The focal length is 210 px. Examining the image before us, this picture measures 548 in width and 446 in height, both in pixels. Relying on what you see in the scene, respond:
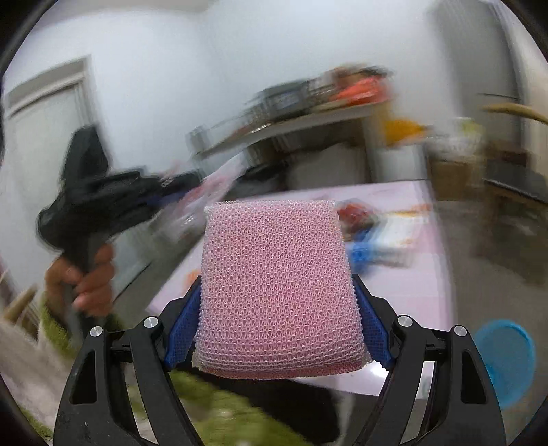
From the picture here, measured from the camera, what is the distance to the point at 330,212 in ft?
0.387

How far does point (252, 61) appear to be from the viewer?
1.888m

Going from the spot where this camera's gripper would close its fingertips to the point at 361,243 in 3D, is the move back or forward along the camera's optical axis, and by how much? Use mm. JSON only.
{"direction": "forward", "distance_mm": 239}

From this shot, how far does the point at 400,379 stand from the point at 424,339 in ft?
0.079

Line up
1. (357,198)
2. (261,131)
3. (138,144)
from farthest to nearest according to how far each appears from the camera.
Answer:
(138,144) > (261,131) > (357,198)

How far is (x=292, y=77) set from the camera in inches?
73.13

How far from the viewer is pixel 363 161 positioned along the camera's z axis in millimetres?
1408

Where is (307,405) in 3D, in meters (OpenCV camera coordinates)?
(0.034, 0.222, 0.188)

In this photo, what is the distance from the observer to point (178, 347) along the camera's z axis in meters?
0.072

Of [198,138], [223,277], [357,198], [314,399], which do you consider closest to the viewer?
[223,277]

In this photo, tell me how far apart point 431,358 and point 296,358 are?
6.1 centimetres

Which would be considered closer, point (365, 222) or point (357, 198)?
point (365, 222)

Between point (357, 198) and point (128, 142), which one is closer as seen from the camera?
point (357, 198)

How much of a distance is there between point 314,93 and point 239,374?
1.139 meters

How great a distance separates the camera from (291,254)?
0.103 metres

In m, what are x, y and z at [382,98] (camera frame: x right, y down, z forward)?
(0.499, -0.619, 0.810)

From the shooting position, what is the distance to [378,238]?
1.213 feet

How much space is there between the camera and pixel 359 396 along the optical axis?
17.5 cm

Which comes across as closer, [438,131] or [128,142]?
[128,142]

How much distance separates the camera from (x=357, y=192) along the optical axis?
2.108ft

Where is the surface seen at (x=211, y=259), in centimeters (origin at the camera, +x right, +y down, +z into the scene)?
(-3.5, 1.7, 10.2)

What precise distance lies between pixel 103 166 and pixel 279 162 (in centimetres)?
195.2

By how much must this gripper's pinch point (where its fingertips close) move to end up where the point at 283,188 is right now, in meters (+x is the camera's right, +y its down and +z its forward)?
(0.020, -0.290, 1.302)

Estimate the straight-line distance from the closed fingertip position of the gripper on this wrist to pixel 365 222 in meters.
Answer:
0.312

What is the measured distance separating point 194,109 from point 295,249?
2.348m

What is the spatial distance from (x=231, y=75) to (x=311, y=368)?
2.852m

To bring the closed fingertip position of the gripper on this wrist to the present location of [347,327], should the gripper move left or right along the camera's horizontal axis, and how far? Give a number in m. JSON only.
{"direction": "right", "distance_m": 0.030}
